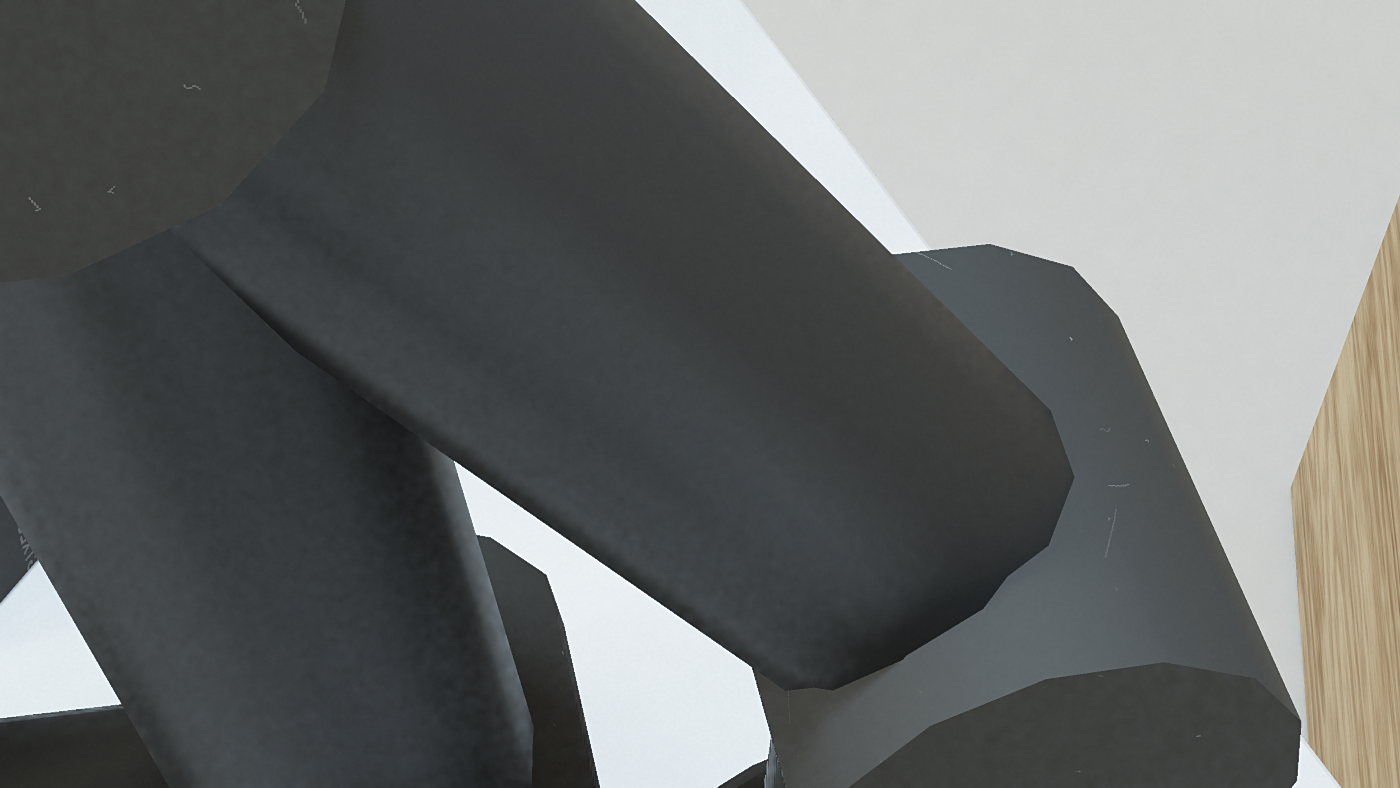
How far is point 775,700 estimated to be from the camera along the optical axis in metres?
0.321

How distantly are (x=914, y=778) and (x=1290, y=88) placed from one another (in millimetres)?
1476

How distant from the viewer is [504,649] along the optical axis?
34.1cm

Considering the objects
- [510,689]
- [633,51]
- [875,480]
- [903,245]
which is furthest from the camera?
[903,245]

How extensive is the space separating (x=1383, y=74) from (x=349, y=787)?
1523 millimetres

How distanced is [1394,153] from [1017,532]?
144.2 cm

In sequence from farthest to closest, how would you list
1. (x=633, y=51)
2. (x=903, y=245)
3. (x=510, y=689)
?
(x=903, y=245)
(x=510, y=689)
(x=633, y=51)

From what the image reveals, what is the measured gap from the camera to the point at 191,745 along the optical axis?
0.305 meters

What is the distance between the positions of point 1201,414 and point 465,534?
1224mm

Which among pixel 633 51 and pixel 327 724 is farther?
pixel 327 724

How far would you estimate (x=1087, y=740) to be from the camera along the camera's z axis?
0.302 metres

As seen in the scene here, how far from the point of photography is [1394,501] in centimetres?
120.8

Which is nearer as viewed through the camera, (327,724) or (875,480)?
(875,480)

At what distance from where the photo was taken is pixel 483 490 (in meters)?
0.516

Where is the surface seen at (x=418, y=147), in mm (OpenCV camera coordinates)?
(-26, -23, 223)

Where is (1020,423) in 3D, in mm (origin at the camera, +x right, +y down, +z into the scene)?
(40, 4, 301)

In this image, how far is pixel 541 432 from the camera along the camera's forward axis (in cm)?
25.5

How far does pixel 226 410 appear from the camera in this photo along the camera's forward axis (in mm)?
249

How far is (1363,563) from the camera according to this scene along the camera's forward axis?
1.254 meters

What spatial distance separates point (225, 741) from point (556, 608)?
4.13 inches

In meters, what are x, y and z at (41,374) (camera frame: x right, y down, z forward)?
(-0.065, -0.002, 0.240)

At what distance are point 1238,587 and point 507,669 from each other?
101 millimetres
